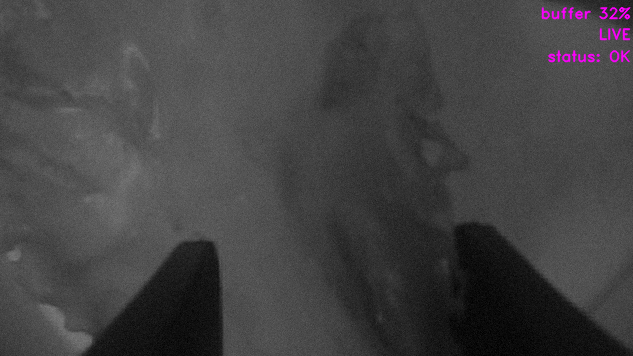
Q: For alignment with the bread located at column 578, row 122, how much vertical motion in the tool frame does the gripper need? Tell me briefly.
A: I'd say 0.009 m up.
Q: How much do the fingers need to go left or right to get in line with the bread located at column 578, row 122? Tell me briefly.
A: 0.046 m to the right, approximately.
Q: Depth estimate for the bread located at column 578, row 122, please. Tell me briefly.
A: It's roughly 0.152 m from the lens.
